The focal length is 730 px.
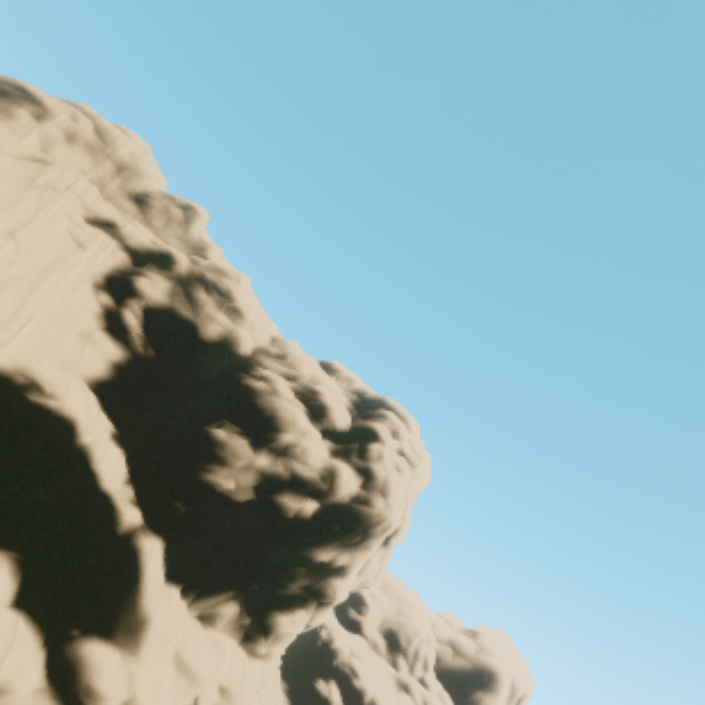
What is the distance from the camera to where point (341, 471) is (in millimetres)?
36172

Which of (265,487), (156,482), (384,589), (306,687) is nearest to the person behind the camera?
(156,482)

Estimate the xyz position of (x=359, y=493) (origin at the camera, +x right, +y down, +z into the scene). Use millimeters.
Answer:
(468, 7104, 36670)

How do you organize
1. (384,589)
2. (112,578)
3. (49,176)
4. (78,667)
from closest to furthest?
(78,667), (112,578), (49,176), (384,589)

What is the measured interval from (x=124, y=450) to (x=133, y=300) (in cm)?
996

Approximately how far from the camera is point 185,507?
30.8 metres

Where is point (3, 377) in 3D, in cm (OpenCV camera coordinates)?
(-1293, 96, 2850)

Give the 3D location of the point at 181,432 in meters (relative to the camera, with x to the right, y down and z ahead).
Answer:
(-7.41, 3.54, 32.97)

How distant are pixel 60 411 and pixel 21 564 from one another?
5498mm

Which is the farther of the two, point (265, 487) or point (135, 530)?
point (265, 487)

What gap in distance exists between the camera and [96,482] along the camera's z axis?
28516 millimetres

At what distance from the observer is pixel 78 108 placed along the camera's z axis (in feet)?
140

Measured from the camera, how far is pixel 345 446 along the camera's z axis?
1500 inches

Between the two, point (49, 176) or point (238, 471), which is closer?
point (238, 471)

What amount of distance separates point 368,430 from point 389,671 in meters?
31.0

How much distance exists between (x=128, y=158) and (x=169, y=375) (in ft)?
48.3

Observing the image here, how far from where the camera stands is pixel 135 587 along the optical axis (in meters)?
28.3

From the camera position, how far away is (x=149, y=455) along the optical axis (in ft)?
103

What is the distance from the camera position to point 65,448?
28.5 metres

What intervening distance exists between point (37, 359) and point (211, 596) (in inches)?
482

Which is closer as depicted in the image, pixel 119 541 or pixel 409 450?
pixel 119 541

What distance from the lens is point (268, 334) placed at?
42.9 m

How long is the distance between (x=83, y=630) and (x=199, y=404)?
37.0 feet
